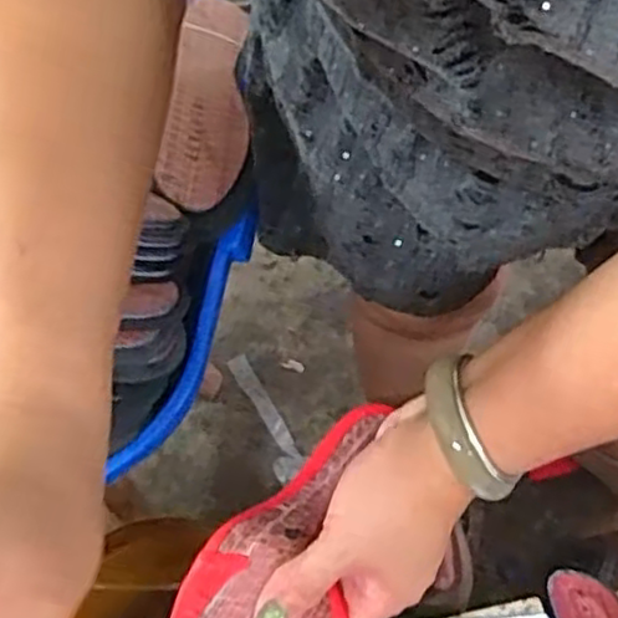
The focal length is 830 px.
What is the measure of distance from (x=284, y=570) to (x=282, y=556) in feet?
0.06

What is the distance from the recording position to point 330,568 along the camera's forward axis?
1.248 feet

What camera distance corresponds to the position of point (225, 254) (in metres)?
0.67

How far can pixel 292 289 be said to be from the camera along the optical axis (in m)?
1.36

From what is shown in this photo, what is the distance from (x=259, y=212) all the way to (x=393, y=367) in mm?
363

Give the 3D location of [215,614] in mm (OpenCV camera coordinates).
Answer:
(-43, 147, 401)

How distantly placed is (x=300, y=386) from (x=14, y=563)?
103.9cm

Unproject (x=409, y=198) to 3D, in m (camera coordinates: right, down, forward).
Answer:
(0.066, -0.071, 0.530)

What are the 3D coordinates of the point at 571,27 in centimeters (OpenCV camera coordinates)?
(7.4, -7.9, 22.8)

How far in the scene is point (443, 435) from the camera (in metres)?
0.36

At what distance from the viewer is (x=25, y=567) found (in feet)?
0.82

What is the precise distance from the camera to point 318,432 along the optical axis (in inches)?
49.25

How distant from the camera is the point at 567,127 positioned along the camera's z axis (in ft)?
1.03

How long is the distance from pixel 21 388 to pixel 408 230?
367mm

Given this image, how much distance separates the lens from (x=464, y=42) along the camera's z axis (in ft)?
0.91

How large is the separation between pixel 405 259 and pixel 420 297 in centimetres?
6.9

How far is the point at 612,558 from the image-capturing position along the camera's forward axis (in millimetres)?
1111
